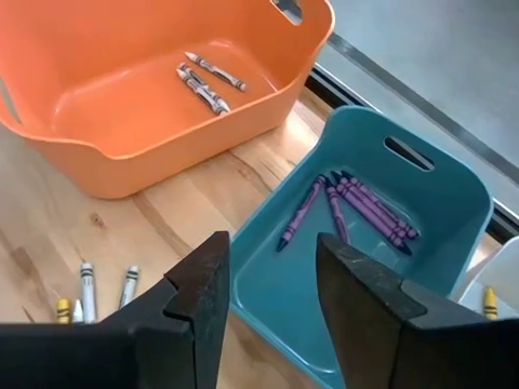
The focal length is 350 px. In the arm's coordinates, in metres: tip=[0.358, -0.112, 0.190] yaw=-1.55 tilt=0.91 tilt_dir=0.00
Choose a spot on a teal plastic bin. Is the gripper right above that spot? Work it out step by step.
Teal plastic bin: at (443, 188)
Where the gripper would land: (261, 328)
Gap right in the picture ≈ 0.158 m
Gap up in the picture ≈ 0.116 m
Picture right, in the arm's axes = (cos(yaw), sin(yaw)) = (cos(-1.55), sin(-1.55)) = (0.021, -1.000)
Picture up, in the arm's axes = (-sin(yaw), cos(yaw)) = (1.000, 0.021)
Move = gap right × picture right + gap up × picture up = 0.158 × (0.021, -1.000) + 0.116 × (1.000, 0.021) = (0.119, -0.156) m
Goal = tip + move = (0.358, -0.112) + (0.119, -0.156) = (0.477, -0.268) m
Distance to move = √(0.119² + (-0.156)²) = 0.196 m
Lined up (within 0.02 m)? 0.196 ≥ 0.02, so no
